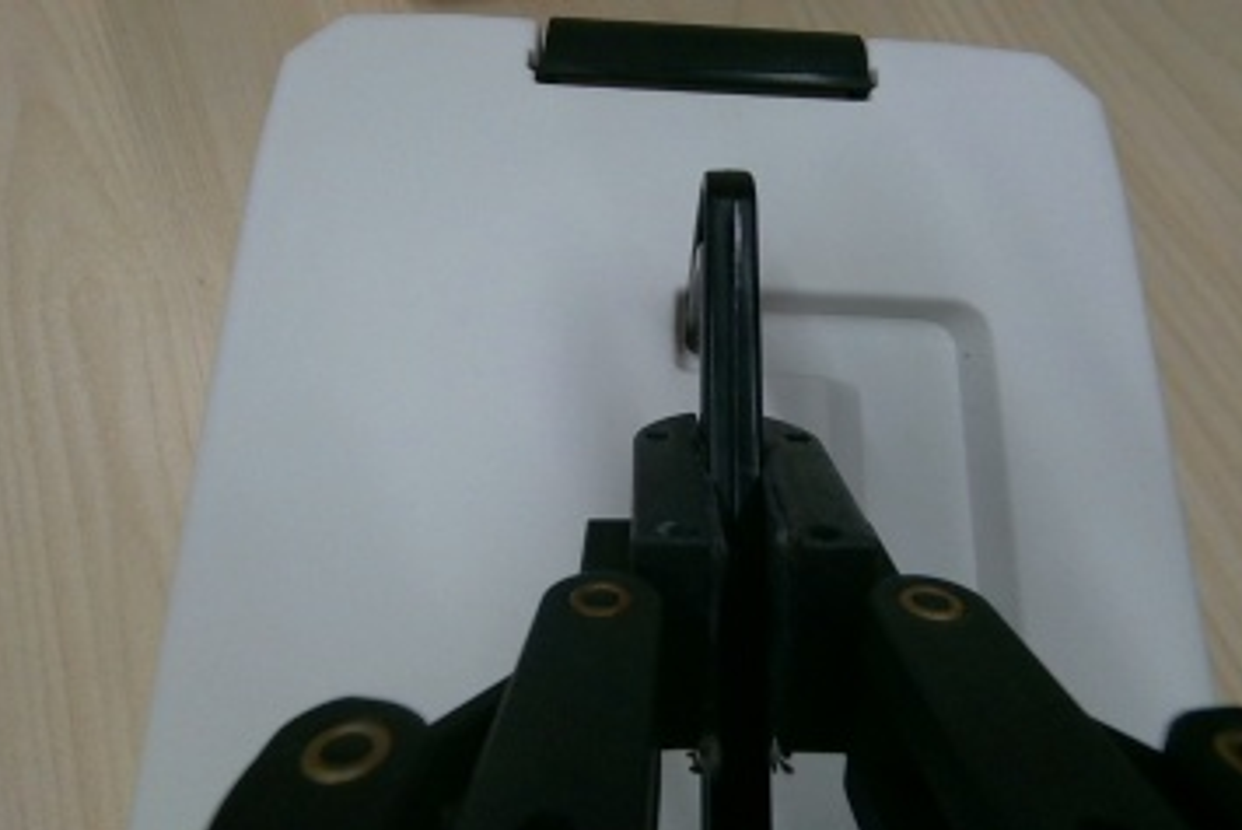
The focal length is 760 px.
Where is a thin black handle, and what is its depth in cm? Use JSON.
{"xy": [729, 288], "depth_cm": 10.0}
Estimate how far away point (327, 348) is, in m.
0.138
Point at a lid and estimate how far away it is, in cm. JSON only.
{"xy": [428, 386], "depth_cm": 13.6}
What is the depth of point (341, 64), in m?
0.155
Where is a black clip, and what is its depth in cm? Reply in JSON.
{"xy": [701, 54], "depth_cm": 15.5}
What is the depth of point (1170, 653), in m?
0.129
